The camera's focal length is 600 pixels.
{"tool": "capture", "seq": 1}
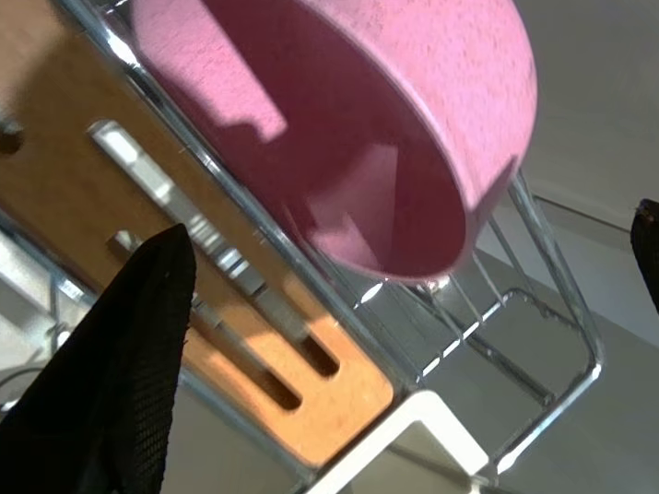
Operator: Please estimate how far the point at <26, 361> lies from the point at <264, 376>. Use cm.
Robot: 6.8cm.
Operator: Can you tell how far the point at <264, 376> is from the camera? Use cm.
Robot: 19.4cm.
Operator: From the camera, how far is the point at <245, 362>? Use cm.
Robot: 18.9cm.
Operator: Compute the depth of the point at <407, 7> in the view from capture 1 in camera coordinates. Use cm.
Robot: 11.9cm.
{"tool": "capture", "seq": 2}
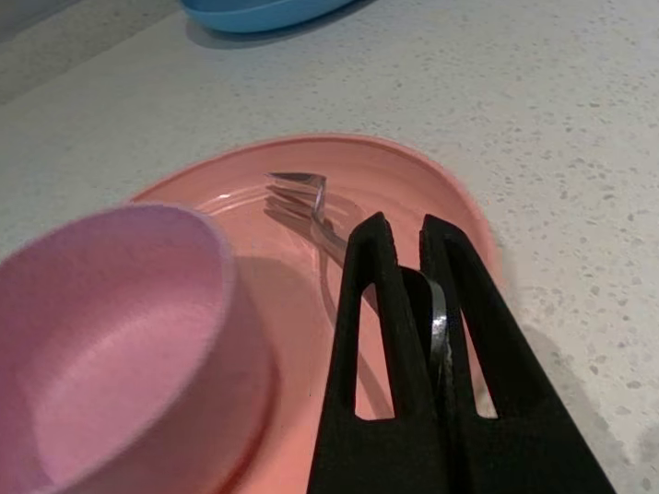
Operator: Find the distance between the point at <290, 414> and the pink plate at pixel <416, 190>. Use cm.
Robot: 10.6cm.
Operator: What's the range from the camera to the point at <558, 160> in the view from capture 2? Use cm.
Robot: 28.1cm.
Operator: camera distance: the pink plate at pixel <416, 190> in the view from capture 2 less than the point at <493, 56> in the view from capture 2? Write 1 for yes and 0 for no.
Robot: 1
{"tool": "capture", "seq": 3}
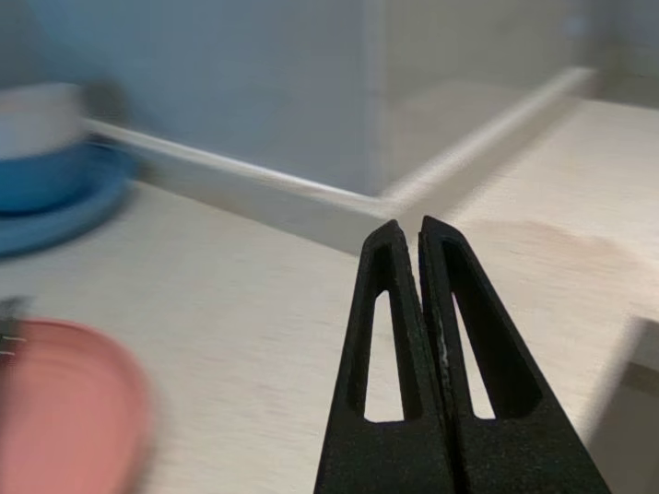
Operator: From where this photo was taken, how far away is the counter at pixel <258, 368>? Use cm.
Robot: 37.9cm.
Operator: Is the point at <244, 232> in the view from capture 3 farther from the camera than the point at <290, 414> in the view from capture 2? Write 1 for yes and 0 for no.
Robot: 1
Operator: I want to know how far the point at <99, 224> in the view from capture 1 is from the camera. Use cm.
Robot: 15.8cm.
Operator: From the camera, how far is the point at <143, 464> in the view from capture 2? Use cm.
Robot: 16.0cm.
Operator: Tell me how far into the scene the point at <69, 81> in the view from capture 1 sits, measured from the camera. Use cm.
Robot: 14.6cm.
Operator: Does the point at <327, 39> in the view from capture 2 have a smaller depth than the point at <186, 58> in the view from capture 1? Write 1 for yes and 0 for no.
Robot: 0
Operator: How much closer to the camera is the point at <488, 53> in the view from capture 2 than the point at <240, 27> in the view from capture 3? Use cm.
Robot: 11.6cm.
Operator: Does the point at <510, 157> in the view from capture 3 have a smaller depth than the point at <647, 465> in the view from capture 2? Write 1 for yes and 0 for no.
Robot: 0
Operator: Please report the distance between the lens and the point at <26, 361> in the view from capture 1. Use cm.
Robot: 16.6cm.
